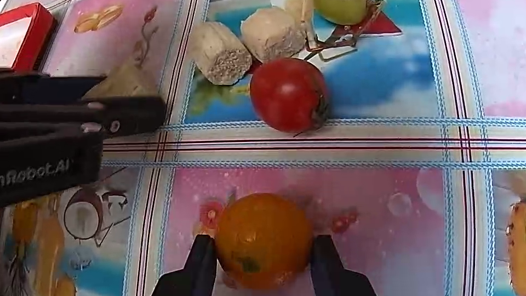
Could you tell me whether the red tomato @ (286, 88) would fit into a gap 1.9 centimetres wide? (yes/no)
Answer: no
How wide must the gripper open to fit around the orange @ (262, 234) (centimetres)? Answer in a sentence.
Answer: My estimate is 3 centimetres.
